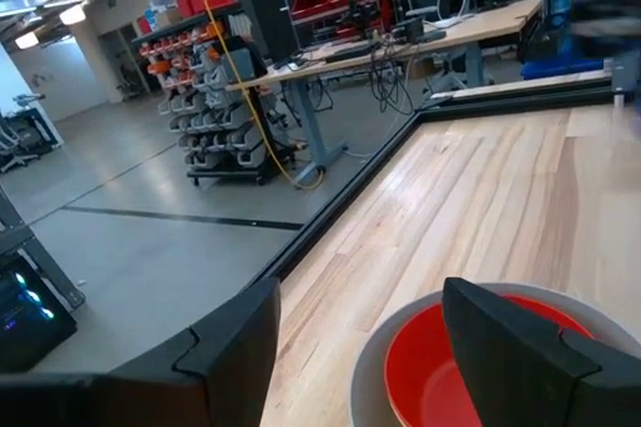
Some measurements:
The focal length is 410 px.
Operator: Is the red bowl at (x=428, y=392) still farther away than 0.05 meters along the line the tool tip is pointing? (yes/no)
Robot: Yes.
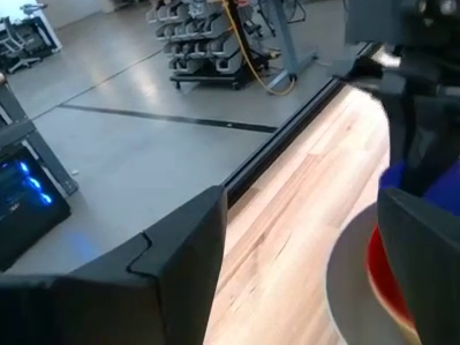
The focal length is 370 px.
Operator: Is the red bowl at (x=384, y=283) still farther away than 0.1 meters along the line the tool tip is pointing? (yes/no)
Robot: No.
